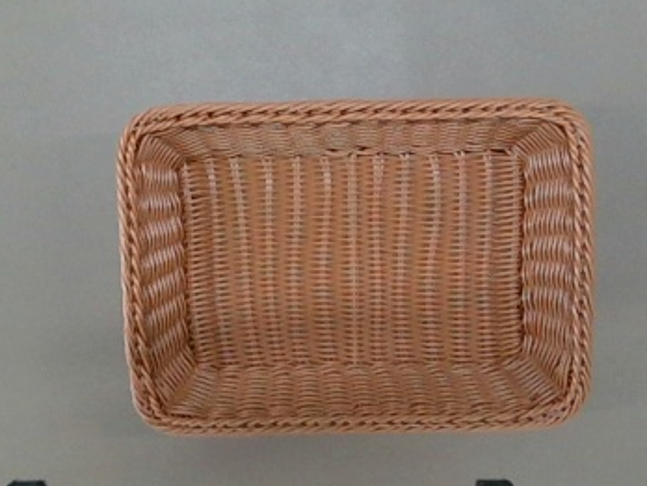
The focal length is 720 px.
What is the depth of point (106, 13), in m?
0.572
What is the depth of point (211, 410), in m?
0.550
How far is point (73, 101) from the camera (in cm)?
57.9
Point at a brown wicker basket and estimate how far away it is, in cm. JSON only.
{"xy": [343, 263], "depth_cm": 58.5}
